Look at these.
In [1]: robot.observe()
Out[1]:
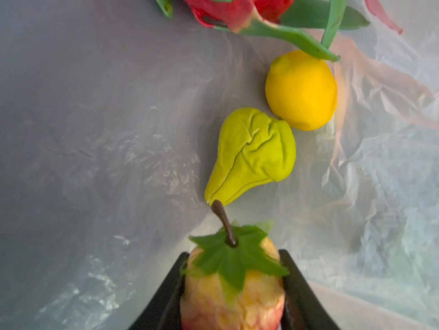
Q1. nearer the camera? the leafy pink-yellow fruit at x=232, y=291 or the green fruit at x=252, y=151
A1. the leafy pink-yellow fruit

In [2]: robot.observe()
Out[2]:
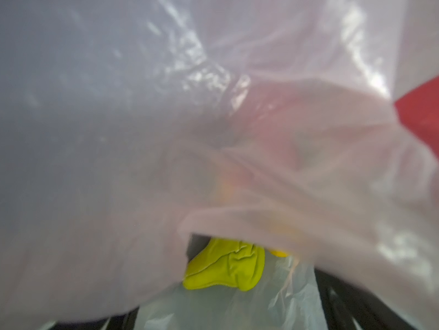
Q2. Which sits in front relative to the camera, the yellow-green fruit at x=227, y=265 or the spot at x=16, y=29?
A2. the spot at x=16, y=29

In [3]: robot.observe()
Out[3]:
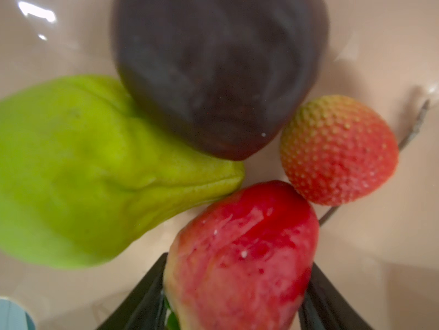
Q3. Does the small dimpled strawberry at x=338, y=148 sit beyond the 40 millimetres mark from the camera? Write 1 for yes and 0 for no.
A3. 1

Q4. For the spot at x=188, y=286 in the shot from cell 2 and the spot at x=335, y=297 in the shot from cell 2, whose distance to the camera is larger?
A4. the spot at x=188, y=286 in the shot from cell 2

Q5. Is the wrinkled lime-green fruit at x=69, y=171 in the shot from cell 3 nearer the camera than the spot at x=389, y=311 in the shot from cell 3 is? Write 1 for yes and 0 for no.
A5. 1

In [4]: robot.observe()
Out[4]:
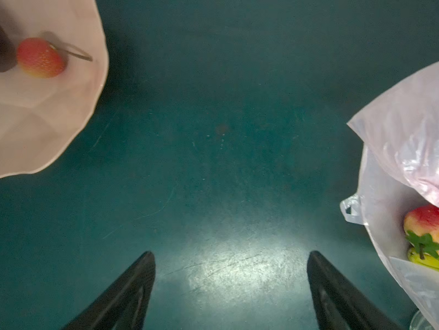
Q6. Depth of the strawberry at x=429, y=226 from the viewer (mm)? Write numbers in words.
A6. two hundred thirty-five millimetres

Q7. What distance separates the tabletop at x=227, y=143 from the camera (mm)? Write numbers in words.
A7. two hundred fifty-three millimetres

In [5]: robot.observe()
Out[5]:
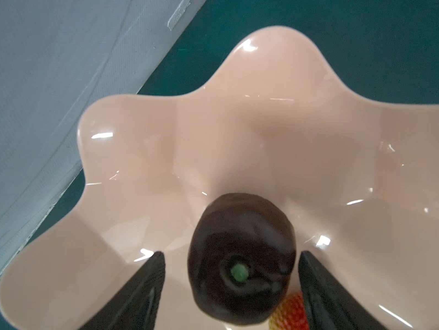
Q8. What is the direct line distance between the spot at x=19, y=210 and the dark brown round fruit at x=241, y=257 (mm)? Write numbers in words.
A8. two hundred fifty-four millimetres

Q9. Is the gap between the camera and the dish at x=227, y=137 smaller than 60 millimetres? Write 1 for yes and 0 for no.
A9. 0

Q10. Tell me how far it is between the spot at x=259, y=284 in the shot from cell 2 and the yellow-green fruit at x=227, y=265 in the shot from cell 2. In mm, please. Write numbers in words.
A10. eighty-nine millimetres

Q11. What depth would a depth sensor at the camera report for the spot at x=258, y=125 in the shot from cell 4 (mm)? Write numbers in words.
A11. two hundred fifty-five millimetres

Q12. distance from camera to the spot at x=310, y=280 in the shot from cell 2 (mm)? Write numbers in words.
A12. two hundred twenty-seven millimetres

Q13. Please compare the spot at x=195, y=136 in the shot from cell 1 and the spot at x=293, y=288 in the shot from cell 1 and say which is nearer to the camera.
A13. the spot at x=293, y=288 in the shot from cell 1

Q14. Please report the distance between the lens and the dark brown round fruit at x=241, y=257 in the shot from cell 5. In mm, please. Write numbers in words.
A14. eighty-seven millimetres

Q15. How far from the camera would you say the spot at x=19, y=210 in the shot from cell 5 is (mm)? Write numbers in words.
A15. two hundred eleven millimetres

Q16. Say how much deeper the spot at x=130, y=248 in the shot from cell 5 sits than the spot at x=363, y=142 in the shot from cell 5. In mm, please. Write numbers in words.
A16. thirty-nine millimetres

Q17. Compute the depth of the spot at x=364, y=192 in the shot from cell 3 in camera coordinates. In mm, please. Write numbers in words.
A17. sixty-one millimetres

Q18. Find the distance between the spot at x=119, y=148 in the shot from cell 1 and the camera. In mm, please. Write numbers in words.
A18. one hundred thirty-nine millimetres

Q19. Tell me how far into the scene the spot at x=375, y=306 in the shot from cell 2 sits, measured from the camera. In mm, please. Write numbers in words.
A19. sixty-two millimetres

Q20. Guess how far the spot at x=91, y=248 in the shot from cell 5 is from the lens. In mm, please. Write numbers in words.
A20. one hundred twenty-nine millimetres

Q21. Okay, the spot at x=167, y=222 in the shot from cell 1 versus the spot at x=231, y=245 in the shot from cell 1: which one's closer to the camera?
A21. the spot at x=231, y=245 in the shot from cell 1

